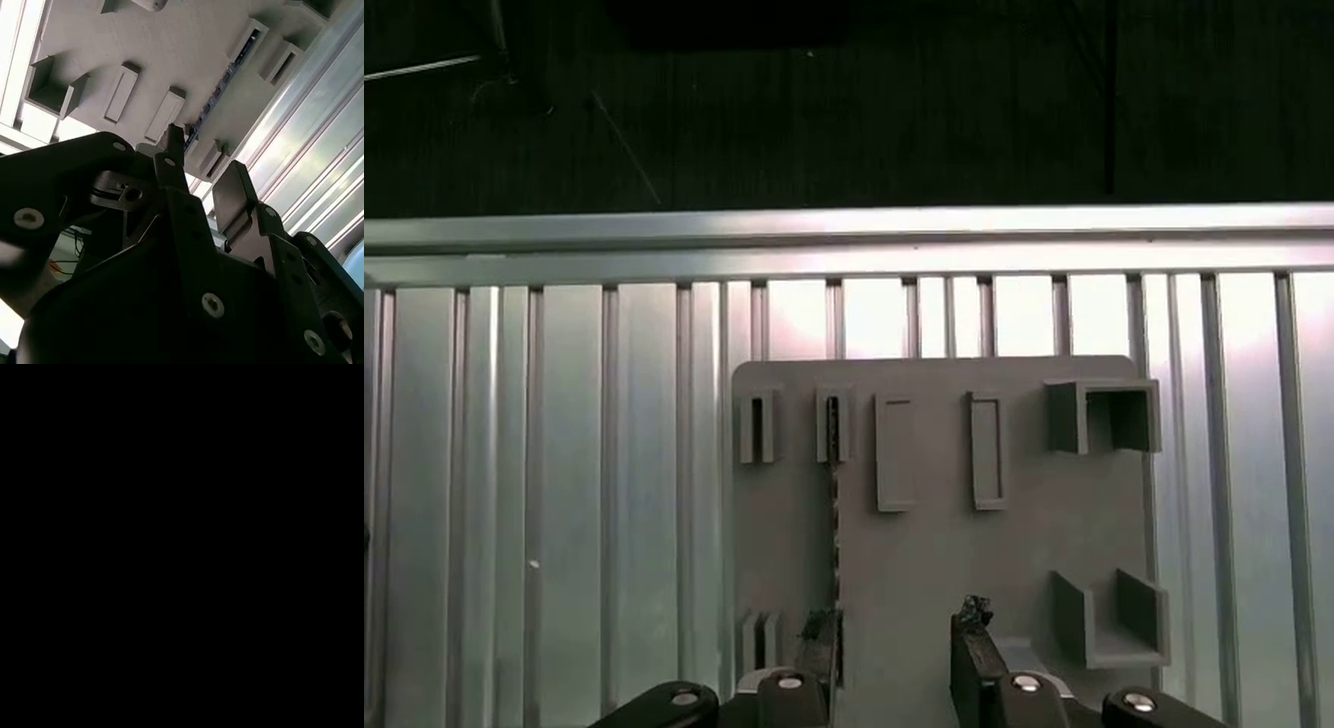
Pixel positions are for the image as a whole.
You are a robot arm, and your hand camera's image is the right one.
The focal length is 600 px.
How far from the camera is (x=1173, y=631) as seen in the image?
1.009ft

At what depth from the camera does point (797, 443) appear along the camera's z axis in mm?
305

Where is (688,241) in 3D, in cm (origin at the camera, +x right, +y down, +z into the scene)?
(-8.5, -6.8, 31.6)

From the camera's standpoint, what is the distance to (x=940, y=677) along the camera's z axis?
0.301 m

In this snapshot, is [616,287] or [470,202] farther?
[470,202]

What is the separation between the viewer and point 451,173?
3.661 ft

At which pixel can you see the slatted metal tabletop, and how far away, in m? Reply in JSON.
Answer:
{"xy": [562, 501], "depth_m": 0.310}

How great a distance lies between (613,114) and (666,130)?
0.106 m

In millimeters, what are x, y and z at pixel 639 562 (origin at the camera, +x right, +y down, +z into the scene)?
(-109, 99, 309)

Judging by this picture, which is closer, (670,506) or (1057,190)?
(670,506)

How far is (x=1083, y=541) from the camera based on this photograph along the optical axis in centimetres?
30.2

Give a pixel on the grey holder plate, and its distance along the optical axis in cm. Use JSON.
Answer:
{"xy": [940, 562], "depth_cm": 30.2}

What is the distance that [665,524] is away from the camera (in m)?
0.310

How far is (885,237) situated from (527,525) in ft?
0.789

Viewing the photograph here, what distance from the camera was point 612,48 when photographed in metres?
1.122

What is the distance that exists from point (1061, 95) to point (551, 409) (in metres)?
1.115

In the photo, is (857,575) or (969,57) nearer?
(857,575)

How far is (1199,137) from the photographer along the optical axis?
3.660ft

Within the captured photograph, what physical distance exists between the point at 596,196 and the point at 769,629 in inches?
40.75
